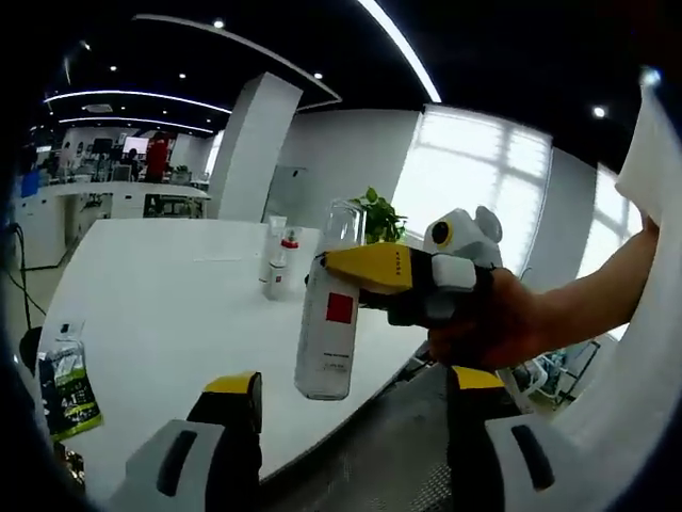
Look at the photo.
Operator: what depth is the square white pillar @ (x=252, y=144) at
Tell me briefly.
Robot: In this image, the depth of the square white pillar @ (x=252, y=144) is roughly 239.0 centimetres.
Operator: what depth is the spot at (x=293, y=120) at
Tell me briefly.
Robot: In this image, the depth of the spot at (x=293, y=120) is roughly 340.3 centimetres.
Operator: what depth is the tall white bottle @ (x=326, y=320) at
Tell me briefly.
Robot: In this image, the depth of the tall white bottle @ (x=326, y=320) is roughly 11.3 centimetres.
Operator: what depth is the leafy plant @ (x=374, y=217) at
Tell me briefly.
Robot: In this image, the depth of the leafy plant @ (x=374, y=217) is roughly 113.6 centimetres.
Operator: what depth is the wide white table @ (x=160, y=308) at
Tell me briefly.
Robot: In this image, the depth of the wide white table @ (x=160, y=308) is roughly 30.2 centimetres.
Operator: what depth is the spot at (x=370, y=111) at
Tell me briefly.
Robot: In this image, the depth of the spot at (x=370, y=111) is roughly 266.2 centimetres.
